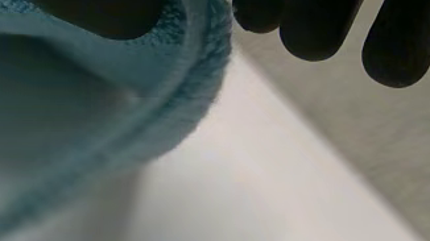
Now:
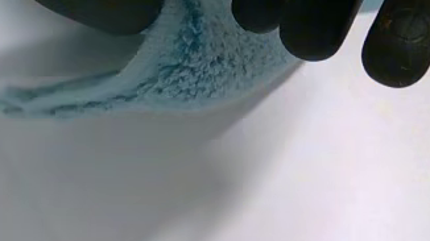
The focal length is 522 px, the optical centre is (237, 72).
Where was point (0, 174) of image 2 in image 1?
out of view
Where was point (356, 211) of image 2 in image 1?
out of view
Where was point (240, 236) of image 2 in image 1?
out of view
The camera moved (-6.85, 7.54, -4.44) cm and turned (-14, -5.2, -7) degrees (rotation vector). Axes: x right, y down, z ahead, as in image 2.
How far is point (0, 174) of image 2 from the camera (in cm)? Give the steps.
In image 1: out of view, so can't triangulate
Estimated depth ≈ 15.9 cm
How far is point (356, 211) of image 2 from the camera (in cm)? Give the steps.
In image 1: out of view, so can't triangulate
Estimated depth ≈ 26.5 cm
